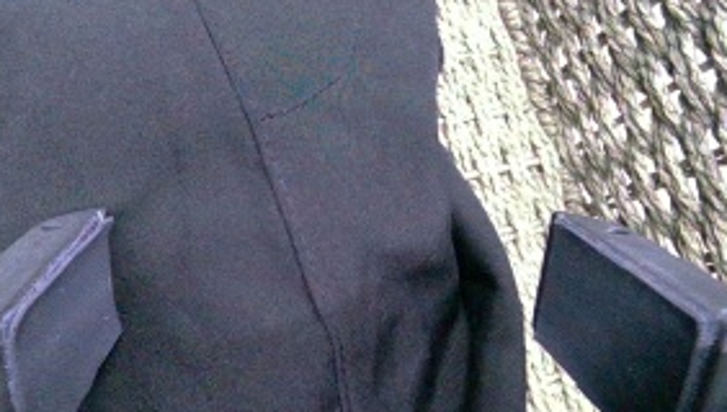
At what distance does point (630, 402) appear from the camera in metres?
0.08

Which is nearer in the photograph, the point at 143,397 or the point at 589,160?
the point at 143,397

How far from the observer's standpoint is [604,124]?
19.5cm

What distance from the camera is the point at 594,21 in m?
0.19

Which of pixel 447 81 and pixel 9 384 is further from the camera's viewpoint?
pixel 447 81

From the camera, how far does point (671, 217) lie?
17.6 centimetres

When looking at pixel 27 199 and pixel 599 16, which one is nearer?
pixel 27 199

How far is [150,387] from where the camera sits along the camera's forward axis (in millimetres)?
93

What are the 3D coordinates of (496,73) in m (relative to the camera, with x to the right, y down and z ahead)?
(0.050, -0.050, 0.225)

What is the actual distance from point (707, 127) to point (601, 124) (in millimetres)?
38

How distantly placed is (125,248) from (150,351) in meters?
0.02

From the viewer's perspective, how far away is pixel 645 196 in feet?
0.60

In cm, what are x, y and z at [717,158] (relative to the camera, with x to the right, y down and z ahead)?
(9.2, -1.2, 15.9)

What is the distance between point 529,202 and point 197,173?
0.14 meters

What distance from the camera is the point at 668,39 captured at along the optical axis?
0.550 feet

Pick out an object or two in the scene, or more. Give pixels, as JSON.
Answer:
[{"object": "black cloth", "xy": [261, 253]}]

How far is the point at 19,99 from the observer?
0.329ft

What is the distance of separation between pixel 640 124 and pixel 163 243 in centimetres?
14.8
